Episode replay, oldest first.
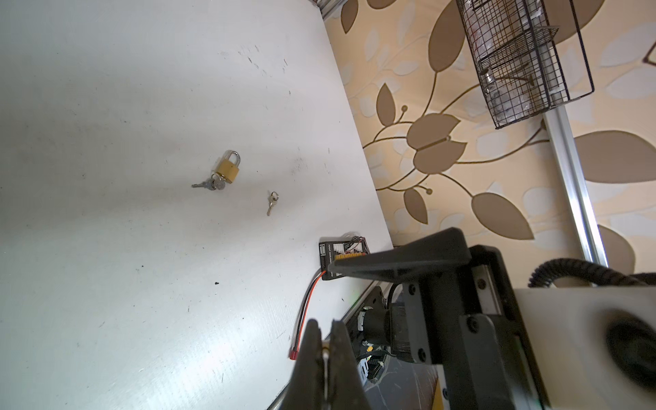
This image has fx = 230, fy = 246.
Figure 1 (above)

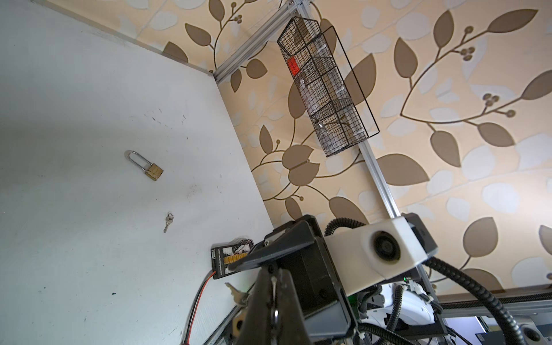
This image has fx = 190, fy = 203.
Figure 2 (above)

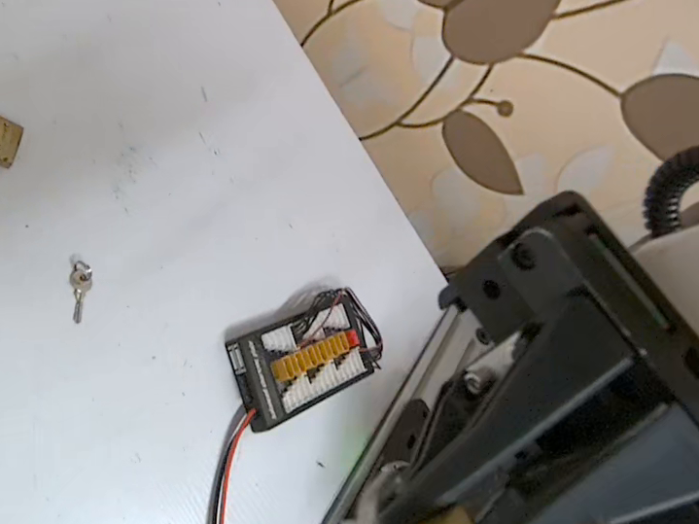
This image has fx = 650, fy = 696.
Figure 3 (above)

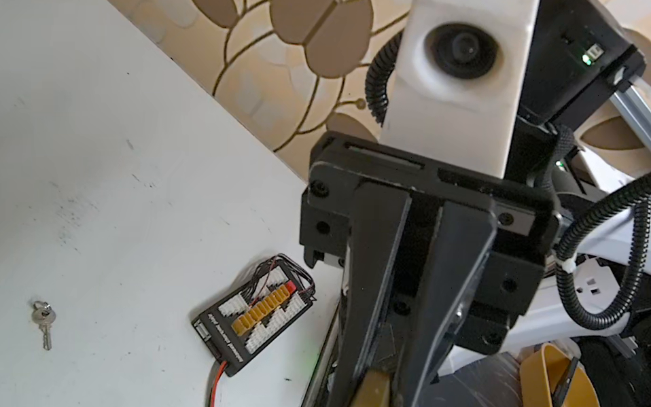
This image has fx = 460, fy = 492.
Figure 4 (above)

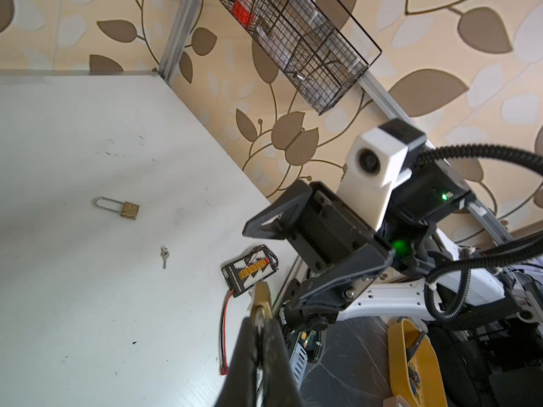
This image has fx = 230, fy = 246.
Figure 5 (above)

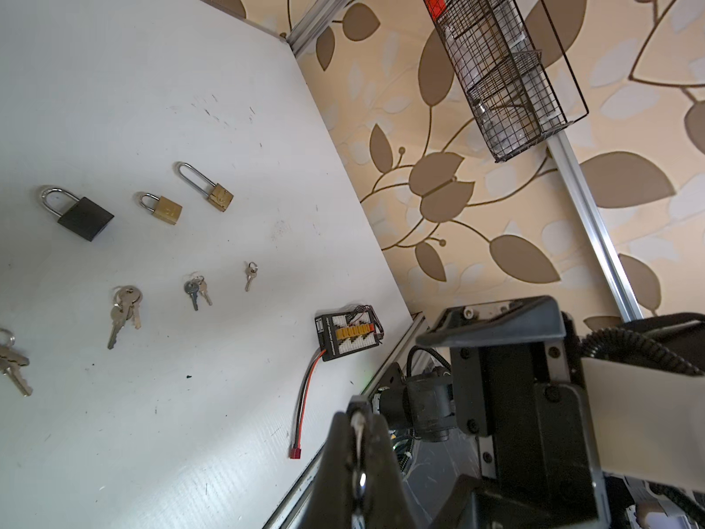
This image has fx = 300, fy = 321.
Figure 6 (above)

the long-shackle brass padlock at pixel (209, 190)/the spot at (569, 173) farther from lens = spot at (569, 173)
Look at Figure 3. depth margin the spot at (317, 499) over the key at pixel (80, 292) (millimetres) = 103
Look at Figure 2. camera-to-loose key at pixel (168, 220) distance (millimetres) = 423
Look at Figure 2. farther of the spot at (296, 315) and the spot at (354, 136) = spot at (354, 136)
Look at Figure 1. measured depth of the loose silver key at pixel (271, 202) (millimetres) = 381
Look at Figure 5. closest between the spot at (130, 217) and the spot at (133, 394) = spot at (133, 394)
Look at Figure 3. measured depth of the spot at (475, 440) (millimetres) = 170
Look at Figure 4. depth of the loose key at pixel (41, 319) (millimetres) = 404
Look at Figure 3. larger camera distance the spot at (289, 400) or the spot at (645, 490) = spot at (289, 400)
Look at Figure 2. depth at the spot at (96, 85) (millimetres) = 403
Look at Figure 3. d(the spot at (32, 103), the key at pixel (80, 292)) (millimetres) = 134
